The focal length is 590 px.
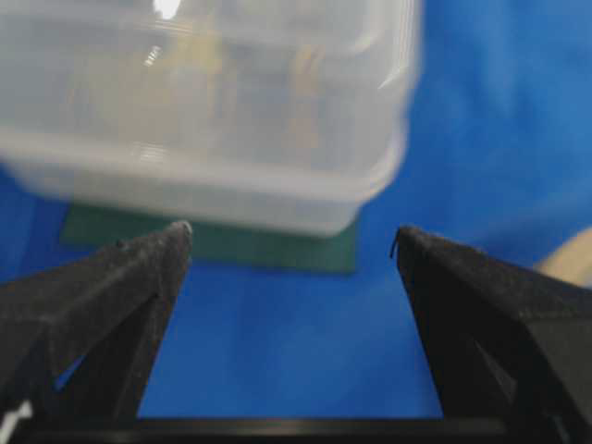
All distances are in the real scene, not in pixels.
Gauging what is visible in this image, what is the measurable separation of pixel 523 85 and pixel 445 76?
48mm

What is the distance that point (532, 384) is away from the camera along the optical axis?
8.9cm

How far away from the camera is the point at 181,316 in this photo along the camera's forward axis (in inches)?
11.57

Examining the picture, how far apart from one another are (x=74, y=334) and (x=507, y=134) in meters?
0.30

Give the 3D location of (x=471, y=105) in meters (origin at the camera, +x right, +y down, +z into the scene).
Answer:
(0.110, -0.066, 0.348)

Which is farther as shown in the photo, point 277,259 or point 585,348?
point 277,259

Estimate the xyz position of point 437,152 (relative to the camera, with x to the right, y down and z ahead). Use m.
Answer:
(0.086, -0.038, 0.336)

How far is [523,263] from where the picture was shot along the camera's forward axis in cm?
31.5

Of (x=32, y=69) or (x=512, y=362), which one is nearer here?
(x=512, y=362)

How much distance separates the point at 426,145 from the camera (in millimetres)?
337

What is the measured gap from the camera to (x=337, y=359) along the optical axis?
29.1cm

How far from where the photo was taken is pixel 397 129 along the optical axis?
25.3 centimetres

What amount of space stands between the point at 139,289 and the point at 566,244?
259 millimetres

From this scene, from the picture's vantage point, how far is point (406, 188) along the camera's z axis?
1.070 feet

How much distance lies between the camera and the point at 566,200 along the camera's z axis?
1.080 feet

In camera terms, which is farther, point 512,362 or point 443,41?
point 443,41

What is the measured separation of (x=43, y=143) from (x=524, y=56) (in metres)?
0.28

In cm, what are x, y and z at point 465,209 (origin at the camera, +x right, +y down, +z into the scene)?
(9.9, -0.5, 32.4)

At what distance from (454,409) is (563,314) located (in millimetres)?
39

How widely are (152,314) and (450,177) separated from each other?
231 mm

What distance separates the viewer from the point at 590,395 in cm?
8.7
